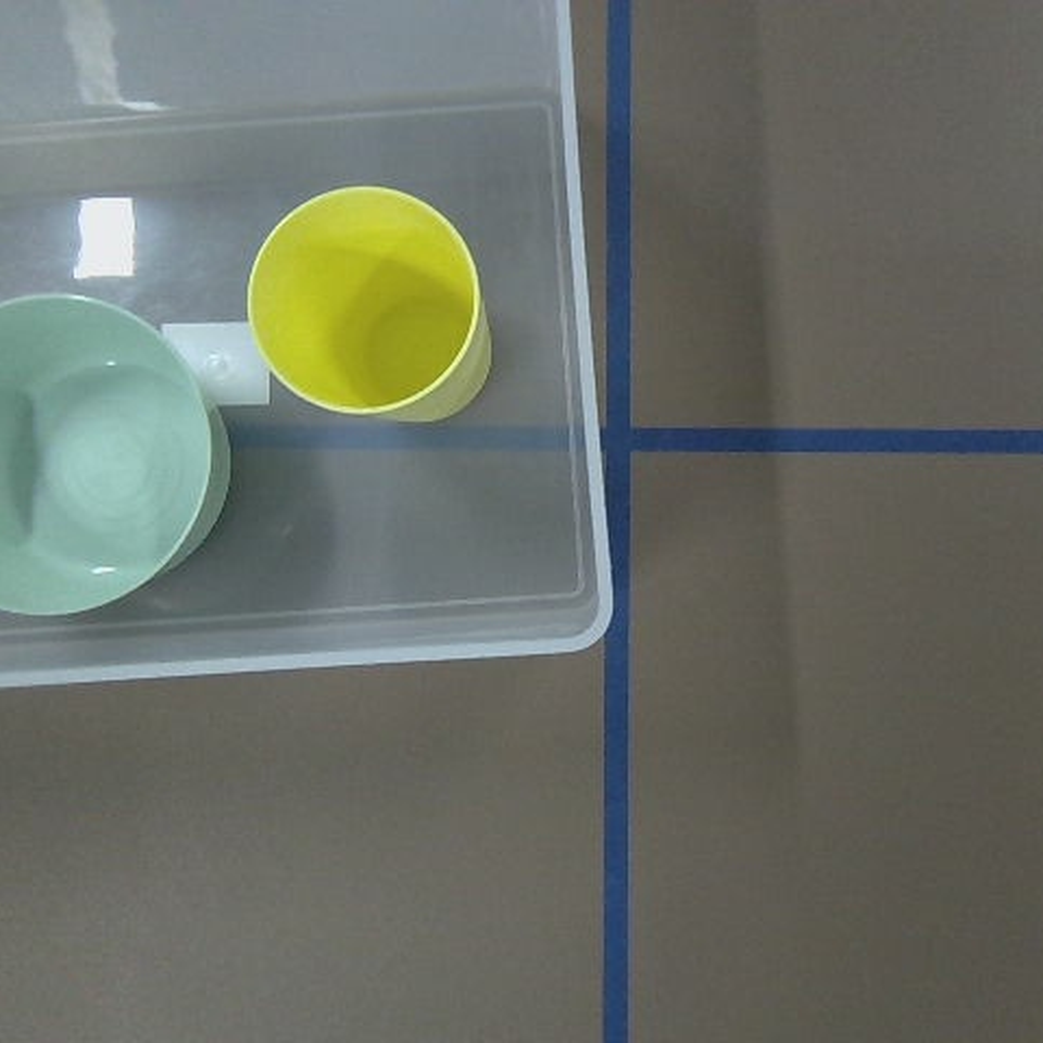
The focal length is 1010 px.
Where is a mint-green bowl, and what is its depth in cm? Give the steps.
Pixel: (83, 457)
Endpoints: (96, 300), (96, 607)
Size in pixels = 607 - 300 = 307 px
True size ≈ 11.4 cm
Distance = focal length · true size / size in pixels = 1010 · 11.4 / 307 = 37.5 cm
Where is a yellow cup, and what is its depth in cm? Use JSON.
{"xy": [372, 300], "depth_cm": 39.5}
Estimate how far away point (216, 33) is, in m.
0.410
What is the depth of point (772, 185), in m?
0.411
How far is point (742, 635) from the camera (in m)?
0.402
